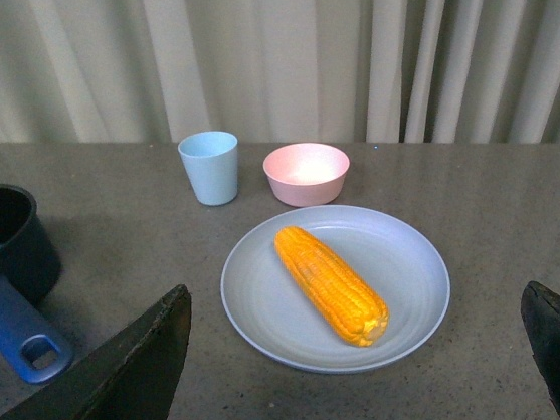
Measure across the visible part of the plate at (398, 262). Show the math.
True span ≈ 22.2 cm
Edges: (221, 289), (449, 289)
Apparent span = 449 - 221 = 228 px
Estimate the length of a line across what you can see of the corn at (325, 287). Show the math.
True span ≈ 4.8 cm
Edges: (311, 301), (348, 265)
Apparent span = sqrt((348 - 311)^2 + (301 - 265)^2) = 52 px
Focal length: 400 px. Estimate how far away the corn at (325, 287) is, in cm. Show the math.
Distance = focal length * true span / apparent span = 400 * 4.8 / 52 = 36.9 cm
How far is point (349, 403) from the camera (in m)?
0.319
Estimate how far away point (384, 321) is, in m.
0.350
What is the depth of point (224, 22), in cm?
63.9
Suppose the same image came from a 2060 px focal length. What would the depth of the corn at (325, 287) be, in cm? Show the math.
Distance = focal length * true span / apparent span = 2060 * 4.8 / 52 = 190.2 cm
